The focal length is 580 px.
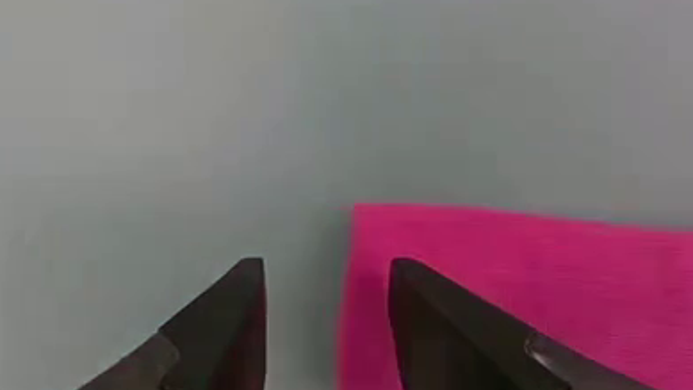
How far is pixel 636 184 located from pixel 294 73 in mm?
81

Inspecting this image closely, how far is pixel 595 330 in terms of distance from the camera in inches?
5.13

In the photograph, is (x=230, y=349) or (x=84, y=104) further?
(x=84, y=104)

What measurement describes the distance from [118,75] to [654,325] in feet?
0.42

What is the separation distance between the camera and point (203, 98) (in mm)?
125

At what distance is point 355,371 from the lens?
130mm

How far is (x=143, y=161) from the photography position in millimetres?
124

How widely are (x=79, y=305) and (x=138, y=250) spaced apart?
18 mm

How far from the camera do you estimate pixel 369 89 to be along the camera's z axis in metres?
0.13

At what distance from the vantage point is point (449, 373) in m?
0.08

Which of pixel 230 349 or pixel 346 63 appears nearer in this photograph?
pixel 230 349

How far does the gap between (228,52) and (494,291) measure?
0.08 m

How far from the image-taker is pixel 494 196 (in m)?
0.13

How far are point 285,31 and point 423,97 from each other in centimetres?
3.4

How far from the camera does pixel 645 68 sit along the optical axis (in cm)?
13.7

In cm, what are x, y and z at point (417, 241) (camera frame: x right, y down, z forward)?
(1.5, 1.0, 13.1)

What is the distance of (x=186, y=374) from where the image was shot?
2.44 inches

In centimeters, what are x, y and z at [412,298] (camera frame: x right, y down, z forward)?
(1.0, 1.6, 9.3)

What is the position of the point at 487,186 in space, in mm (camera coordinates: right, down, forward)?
(31, -2, 134)

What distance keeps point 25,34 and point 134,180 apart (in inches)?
1.62
